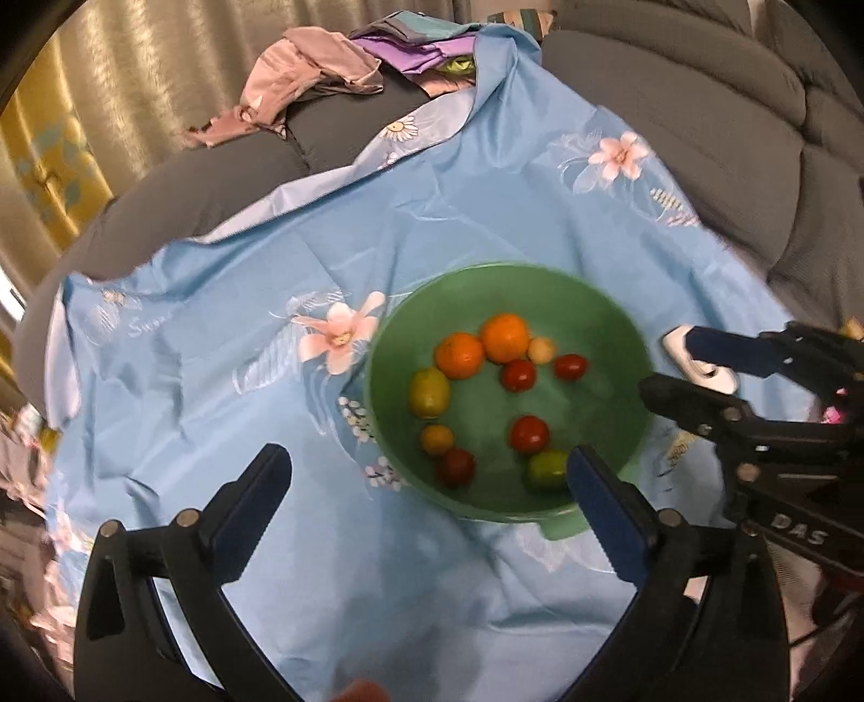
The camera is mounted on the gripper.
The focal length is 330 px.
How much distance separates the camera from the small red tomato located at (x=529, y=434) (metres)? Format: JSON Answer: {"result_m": 0.233}
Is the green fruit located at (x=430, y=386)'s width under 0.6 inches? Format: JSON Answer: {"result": false}
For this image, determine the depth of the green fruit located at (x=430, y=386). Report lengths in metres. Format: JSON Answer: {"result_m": 0.264}
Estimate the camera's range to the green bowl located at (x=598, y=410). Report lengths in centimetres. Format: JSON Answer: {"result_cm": 25.3}
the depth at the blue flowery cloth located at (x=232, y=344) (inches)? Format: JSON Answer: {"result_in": 13.7}
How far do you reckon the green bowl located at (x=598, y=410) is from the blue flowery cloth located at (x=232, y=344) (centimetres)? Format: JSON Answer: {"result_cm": 39.8}
